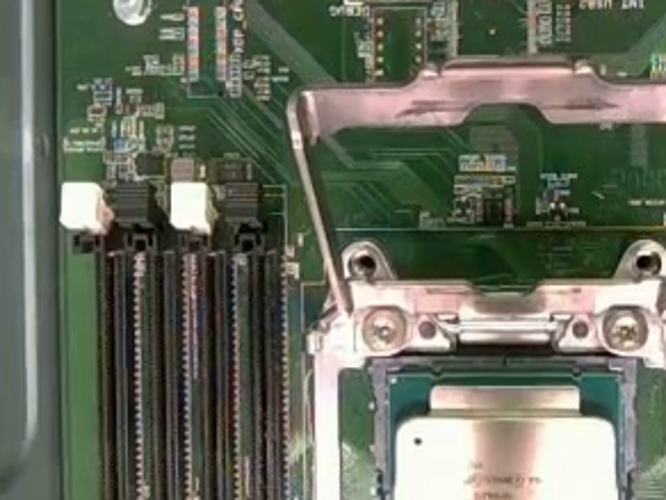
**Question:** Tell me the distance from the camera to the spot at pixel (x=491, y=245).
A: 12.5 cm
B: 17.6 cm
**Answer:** B

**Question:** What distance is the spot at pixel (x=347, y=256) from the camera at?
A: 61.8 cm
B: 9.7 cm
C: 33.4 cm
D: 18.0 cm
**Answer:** D

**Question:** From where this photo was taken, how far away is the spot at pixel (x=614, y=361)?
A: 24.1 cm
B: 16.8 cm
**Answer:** B

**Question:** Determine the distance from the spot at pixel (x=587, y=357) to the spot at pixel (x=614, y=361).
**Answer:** 0.5 cm

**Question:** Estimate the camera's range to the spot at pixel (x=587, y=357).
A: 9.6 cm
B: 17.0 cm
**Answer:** B

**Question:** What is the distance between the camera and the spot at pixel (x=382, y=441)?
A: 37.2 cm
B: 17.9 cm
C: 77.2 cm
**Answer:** B

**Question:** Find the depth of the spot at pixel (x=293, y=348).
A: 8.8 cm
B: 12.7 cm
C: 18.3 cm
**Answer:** C

